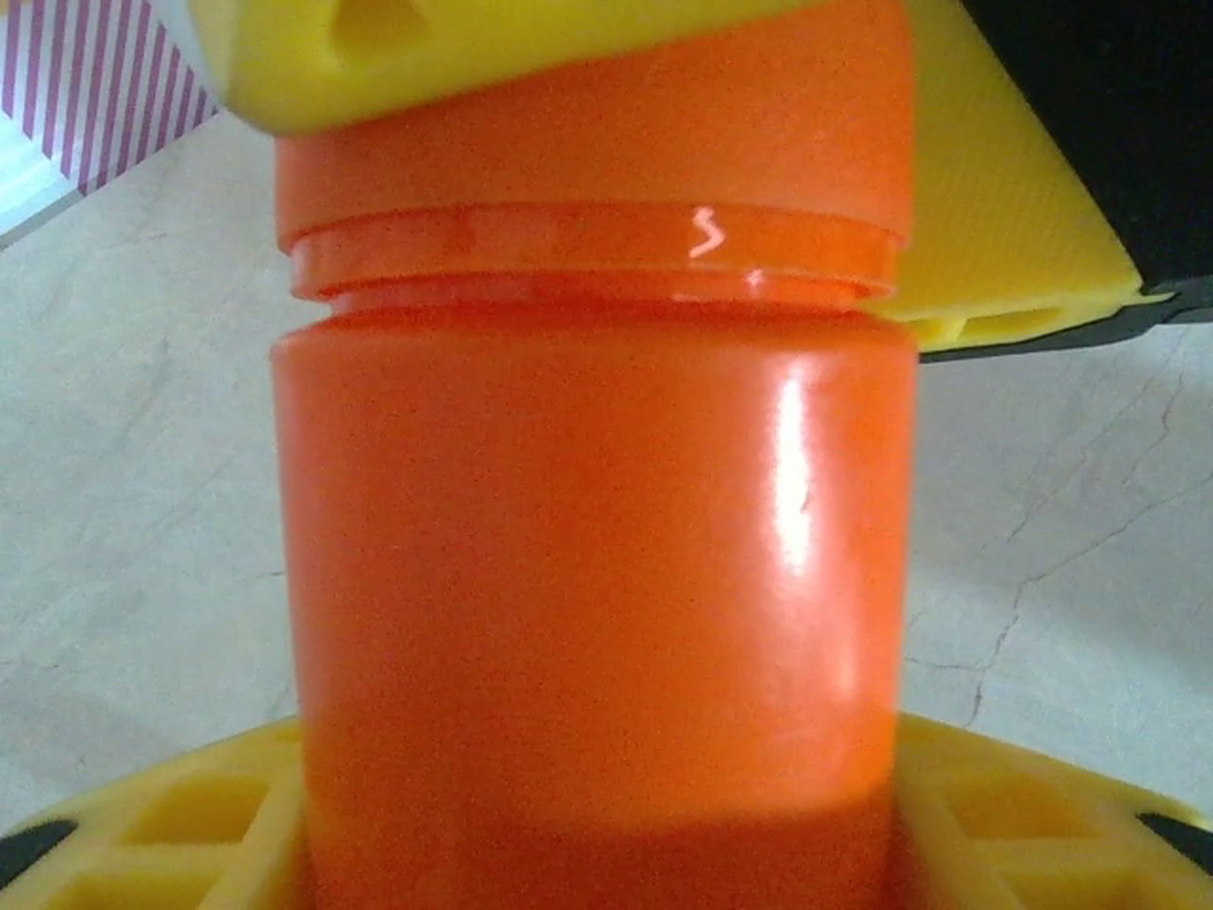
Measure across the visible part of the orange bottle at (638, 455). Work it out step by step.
True size ~ 5.1 cm
Edge pixels: (281, 455), (910, 455)
Size in pixels = 910 - 281 = 629 px
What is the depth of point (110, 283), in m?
0.364
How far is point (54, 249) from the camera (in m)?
0.378
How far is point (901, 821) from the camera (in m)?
0.063
